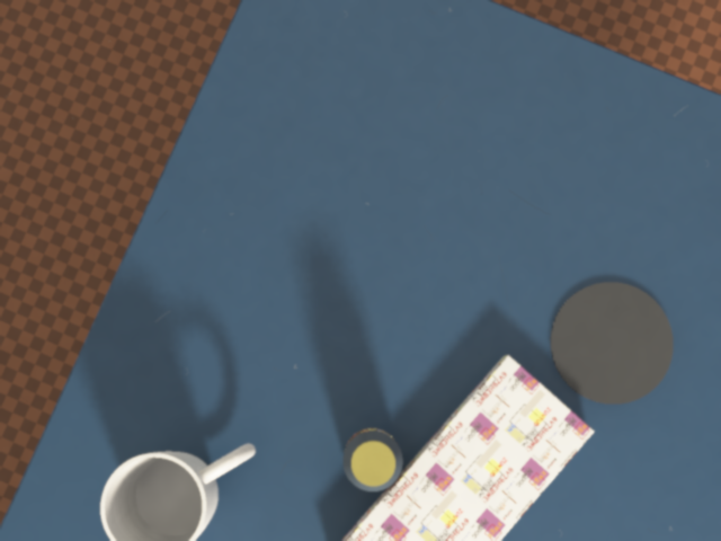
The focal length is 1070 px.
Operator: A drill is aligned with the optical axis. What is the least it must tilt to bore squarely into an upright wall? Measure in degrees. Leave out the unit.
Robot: 83
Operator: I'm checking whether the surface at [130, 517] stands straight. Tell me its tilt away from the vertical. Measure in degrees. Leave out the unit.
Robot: 3
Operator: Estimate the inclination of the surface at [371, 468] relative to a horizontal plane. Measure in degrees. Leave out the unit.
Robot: 0
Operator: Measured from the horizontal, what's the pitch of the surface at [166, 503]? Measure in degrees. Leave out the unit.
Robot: 0
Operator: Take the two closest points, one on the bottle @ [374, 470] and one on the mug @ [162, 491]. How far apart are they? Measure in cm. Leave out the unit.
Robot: 6.5
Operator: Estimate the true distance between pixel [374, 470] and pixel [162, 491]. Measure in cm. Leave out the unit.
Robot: 19.1
